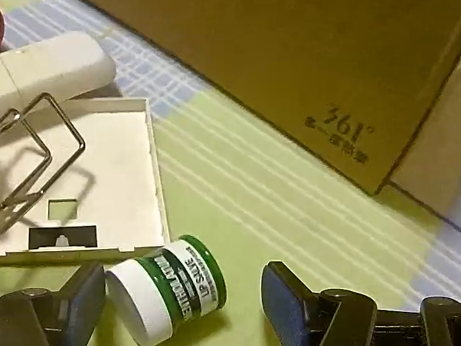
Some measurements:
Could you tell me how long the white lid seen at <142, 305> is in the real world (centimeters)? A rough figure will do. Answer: 3 centimeters
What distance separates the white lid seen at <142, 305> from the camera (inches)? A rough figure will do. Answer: 6 inches
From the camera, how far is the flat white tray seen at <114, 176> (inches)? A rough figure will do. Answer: 8 inches
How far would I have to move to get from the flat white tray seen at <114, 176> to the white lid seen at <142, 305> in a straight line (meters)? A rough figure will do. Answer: 0.08 meters
